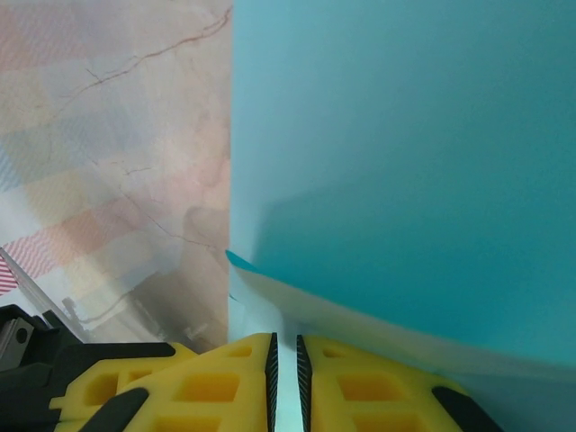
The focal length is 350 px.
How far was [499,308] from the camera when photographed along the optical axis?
54 mm

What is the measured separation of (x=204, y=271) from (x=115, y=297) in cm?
12.2

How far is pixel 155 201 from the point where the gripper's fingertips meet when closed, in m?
0.06

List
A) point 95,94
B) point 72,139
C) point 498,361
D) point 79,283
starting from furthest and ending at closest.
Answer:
point 79,283 > point 72,139 > point 95,94 > point 498,361

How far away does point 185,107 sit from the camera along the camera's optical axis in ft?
0.27

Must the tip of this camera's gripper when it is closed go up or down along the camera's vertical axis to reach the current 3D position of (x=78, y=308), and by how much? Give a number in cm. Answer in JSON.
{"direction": "down", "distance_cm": 4.7}

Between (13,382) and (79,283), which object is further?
(79,283)

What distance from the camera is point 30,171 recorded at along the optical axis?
0.685 ft

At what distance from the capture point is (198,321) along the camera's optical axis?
0.450 feet

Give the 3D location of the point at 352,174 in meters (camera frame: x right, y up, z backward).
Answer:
(0.012, 0.007, -0.060)

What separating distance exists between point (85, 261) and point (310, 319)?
18.3cm

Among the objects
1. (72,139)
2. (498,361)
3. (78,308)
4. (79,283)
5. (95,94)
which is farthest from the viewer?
(78,308)

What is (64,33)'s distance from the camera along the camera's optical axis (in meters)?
0.10

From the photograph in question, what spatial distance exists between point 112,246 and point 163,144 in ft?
0.30

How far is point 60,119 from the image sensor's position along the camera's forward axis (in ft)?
0.45

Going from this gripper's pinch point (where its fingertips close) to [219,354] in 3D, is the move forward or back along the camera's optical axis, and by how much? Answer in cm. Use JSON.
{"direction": "back", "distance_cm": 1.7}

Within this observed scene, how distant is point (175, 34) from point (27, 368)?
118 mm

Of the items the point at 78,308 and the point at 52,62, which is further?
the point at 78,308

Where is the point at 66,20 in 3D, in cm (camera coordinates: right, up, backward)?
(-6.3, 5.7, -10.1)

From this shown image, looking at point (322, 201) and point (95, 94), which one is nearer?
point (322, 201)

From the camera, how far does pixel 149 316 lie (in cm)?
17.7

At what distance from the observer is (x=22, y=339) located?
0.14m

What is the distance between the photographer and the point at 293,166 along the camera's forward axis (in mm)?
68

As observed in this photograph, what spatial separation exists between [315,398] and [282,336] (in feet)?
0.13

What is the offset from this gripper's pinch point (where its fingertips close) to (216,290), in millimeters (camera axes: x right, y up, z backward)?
(-23, 12, -21)

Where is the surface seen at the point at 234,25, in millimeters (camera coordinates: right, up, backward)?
(-9, 34, -63)

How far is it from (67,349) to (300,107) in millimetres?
122
